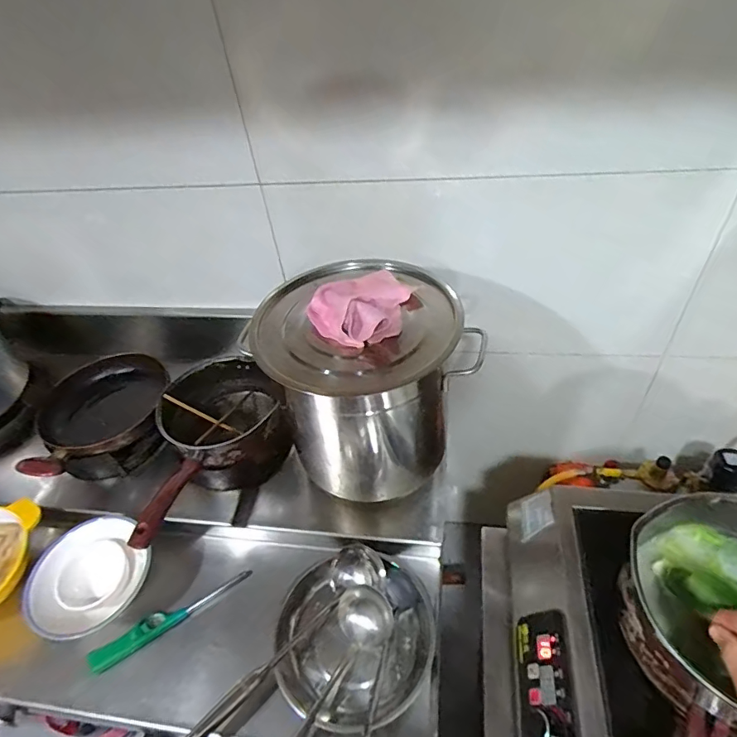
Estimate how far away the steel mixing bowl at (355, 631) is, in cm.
73.8
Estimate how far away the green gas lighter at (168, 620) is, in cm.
80.1
